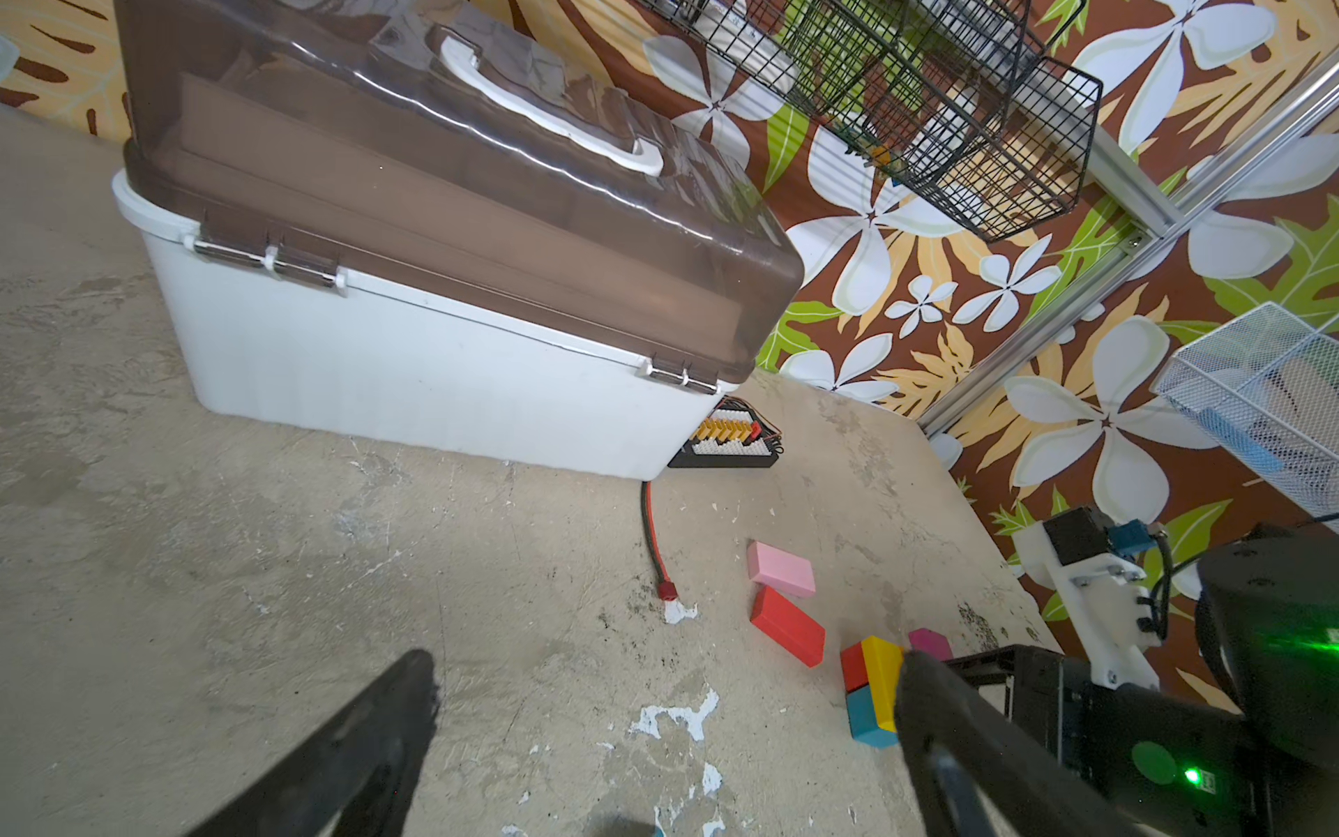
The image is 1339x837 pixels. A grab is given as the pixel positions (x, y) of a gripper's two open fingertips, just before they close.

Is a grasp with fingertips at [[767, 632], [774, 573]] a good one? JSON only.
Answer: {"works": false, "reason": "blocked"}

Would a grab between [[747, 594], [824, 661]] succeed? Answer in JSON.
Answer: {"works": true}

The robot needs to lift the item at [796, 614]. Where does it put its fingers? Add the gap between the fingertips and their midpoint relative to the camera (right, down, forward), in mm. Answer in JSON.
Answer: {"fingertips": [[746, 599], [822, 670]], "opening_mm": 78, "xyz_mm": [95, 168, 381]}

